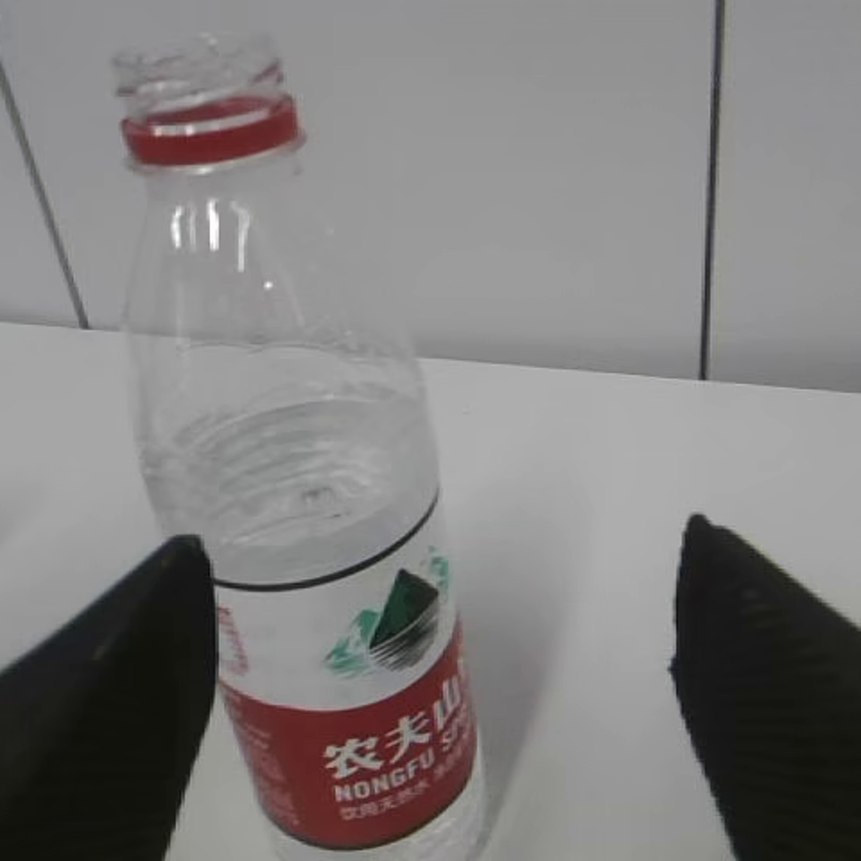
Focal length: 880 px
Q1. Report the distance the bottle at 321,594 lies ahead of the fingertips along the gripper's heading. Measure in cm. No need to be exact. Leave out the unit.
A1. 5

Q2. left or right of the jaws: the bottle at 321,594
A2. left

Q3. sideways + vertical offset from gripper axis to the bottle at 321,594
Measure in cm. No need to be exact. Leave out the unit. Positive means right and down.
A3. -2, 4

